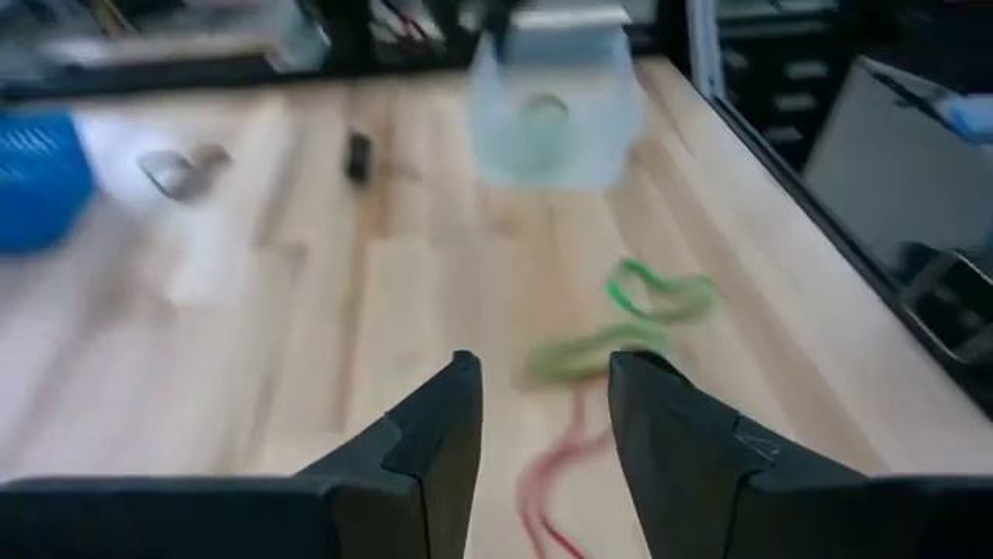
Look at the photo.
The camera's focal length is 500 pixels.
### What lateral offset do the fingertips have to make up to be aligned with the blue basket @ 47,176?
left 13.1 inches

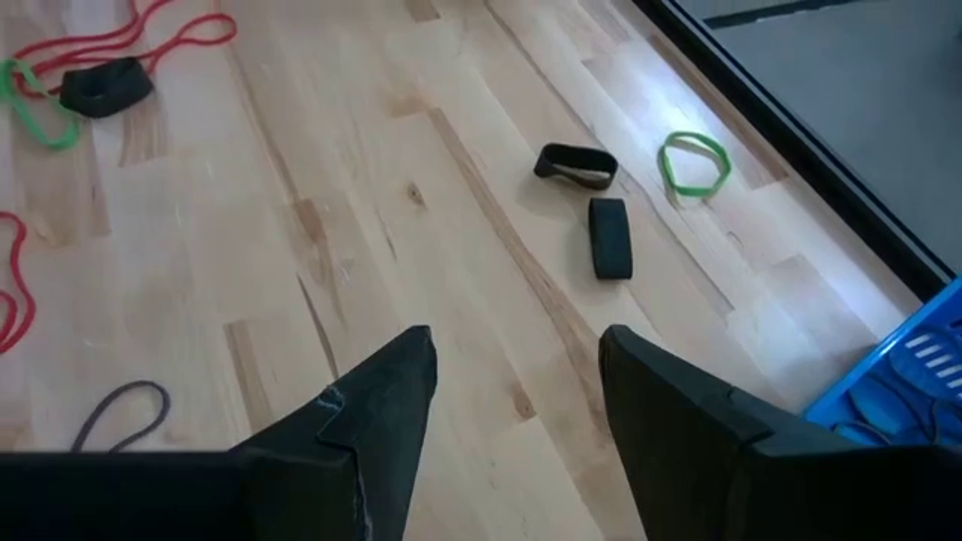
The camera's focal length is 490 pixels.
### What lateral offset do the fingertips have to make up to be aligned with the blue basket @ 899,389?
right 9.2 inches

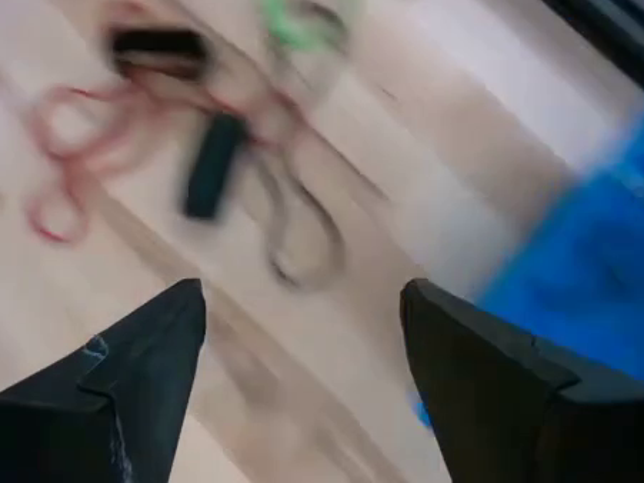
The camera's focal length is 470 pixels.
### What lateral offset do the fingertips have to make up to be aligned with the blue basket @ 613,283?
right 6.0 inches

